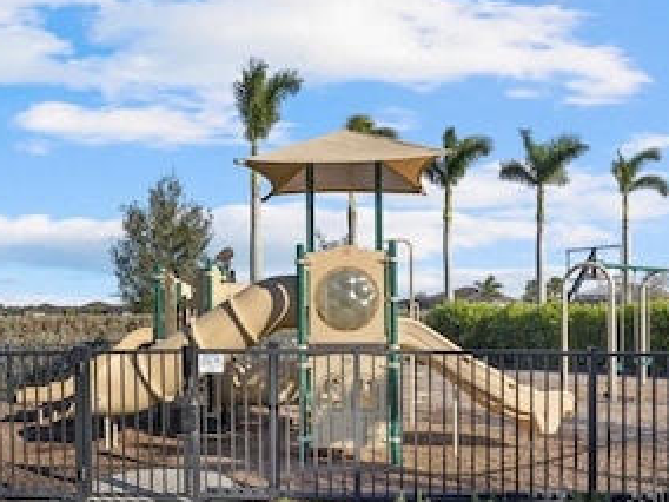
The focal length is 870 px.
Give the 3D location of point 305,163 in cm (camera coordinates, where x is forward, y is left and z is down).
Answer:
(1053, 37, -103)

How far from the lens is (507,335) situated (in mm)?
31218

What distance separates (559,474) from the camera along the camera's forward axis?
8377 millimetres

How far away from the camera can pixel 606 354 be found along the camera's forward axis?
7047mm

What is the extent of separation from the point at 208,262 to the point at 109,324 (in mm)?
14098

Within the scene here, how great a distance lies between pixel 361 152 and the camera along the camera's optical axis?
408 inches

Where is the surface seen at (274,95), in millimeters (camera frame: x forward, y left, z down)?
(32885, 2305, -5740)

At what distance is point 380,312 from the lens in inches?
392

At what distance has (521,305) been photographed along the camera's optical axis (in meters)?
33.1

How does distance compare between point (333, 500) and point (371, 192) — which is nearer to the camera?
point (333, 500)

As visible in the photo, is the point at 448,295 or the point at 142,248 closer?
the point at 142,248

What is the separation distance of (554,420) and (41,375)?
10377 millimetres

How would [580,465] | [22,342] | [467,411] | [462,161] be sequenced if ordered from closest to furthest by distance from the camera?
1. [580,465]
2. [467,411]
3. [22,342]
4. [462,161]

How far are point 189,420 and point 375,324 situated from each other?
324 centimetres

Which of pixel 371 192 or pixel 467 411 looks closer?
pixel 371 192

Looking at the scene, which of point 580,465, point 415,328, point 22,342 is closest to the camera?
point 580,465

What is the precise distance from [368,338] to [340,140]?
8.14 ft

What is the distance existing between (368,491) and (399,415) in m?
1.63

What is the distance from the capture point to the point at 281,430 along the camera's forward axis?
1186 centimetres

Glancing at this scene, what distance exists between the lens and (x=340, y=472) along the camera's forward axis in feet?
28.8

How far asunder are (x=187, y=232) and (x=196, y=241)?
1.74ft

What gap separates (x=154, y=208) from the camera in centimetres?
3177

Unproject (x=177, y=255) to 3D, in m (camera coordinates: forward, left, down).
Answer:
(31.50, 5.76, 0.18)
